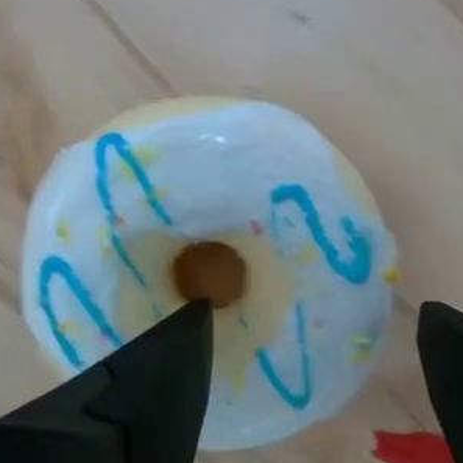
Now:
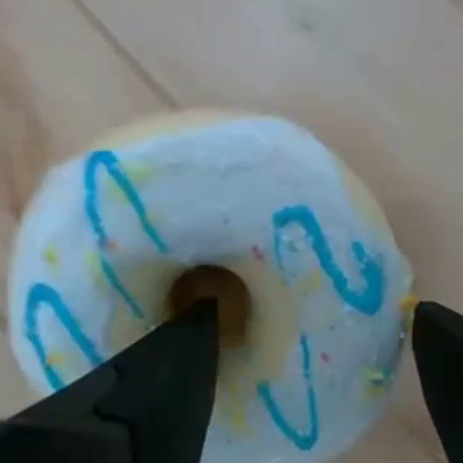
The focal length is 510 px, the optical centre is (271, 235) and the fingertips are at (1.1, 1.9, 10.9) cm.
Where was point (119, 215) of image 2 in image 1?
[127, 193]
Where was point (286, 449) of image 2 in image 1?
[281, 409]
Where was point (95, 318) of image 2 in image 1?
[104, 288]
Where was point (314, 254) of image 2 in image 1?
[307, 229]
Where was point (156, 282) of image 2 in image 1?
[161, 255]
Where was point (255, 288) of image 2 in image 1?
[253, 260]
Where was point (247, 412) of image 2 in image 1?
[245, 375]
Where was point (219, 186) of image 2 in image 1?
[221, 166]
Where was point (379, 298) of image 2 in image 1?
[367, 269]
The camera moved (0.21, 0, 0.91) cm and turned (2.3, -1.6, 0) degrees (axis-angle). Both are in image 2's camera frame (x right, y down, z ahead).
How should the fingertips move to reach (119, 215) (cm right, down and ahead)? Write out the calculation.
Same point in image 1: (127, 193)
Lens distortion: small
With the camera's turn undone = (127, 193) rotated by (-2.3, 1.6, 0) degrees = (143, 214)
Parallax in x = 143 - 119 = 24 px
Pixels from centre = 143 - 271 = -128 px
Depth = (focal length * move right - pixels from centre * move ahead) / parallax = (510 * 0.21 - (-128) * 0.91) / 24 = (107.1 - (-116.48)) / 24 = 223.58 / 24 = 9.3 cm
Right of the camera = (x - centre x) * depth / focal length = (119 - 271) * 9.3 / 510 = -2.8 cm
Down from the camera = (y - centre y) * depth / focal length = (215 - 235) * 9.3 / 510 = -0.4 cm
Offset = (right, down, depth) - fingertips = (-2.8, -0.4, 9.3) - (1.1, 1.9, 10.9) = (-3.9, -2.3, -1.6) cm
Between the fingers? no
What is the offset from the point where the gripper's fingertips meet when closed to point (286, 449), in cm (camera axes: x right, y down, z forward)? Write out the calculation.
Same point in image 1: (281, 409)
Lens distortion: small
With the camera's turn undone = (281, 409) rotated by (-2.3, 1.6, 0) degrees = (296, 432)
Parallax in y = 432 - 449 = -17 px
Pixels from centre = 432 - 235 = 197 px
Depth = (focal length * move down - pixels from centre * move ahead) / parallax = (510 * 0 - 197 * 0.91) / (-17) = (0 - 179.27) / (-17) = -179.27 / (-17) = 10.5 cm
Right of the camera = (x - centre x) * depth / focal length = (286 - 271) * 10.5 / 510 = 0.3 cm
Down from the camera = (y - centre y) * depth / focal length = (449 - 235) * 10.5 / 510 = 4.4 cm
Offset = (right, down, depth) - fingertips = (0.3, 4.4, 10.5) - (1.1, 1.9, 10.9) = (-0.8, 2.5, -0.4) cm
Between the fingers? no
